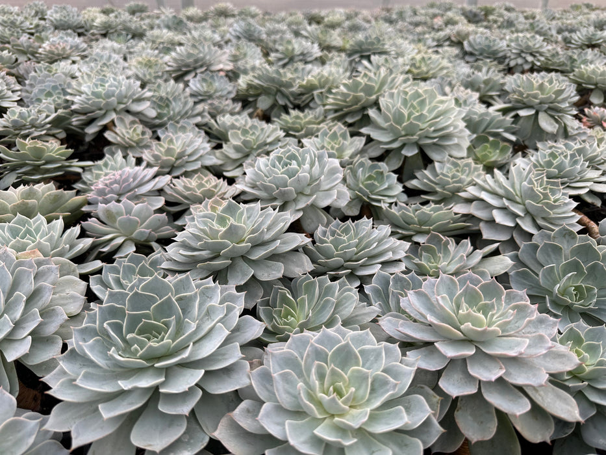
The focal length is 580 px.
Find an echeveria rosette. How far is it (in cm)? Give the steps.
Position in the image: (238, 246)
Opposite edges: (169, 245), (308, 258)
Apparent size = √((308 − 169)² + (258 − 245)²) = 140 px
Physical size ≈ 14.5 cm
Depth = focal length × physical size ÷ apparent size = 580 × 14.5 ÷ 140 = 60.1 cm
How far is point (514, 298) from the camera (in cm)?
52.7
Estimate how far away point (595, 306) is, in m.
0.580
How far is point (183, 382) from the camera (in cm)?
47.0
